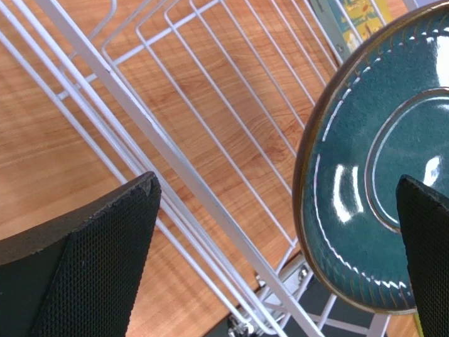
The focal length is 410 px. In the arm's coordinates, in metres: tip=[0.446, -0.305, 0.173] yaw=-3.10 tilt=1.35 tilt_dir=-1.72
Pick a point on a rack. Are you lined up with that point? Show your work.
Rack: pixel (204, 55)
Where the gripper would land if it went straight down: (276, 184)
Error right in the image ~ 0.050 m (measured in the arm's xy plane; from this camera angle, the point appears left of the landing spot)
Error up in the image ~ 0.155 m
Image right, in the arm's axes = (cos(yaw), sin(yaw)) = (cos(-3.10), sin(-3.10)) = (-0.999, -0.042)
Image up, in the arm's axes = (-sin(yaw), cos(yaw)) = (0.042, -0.999)
Move = error right * image right + error up * image up = 0.050 * (-0.999, -0.042) + 0.155 * (0.042, -0.999) = (-0.043, -0.157) m
New position = tip + move = (0.446, -0.305) + (-0.043, -0.157) = (0.403, -0.462) m
Distance to move = sqrt((-0.043)**2 + (-0.157)**2) = 0.163 m
Lined up (within 0.02 m)? 0.163 >= 0.02, so no
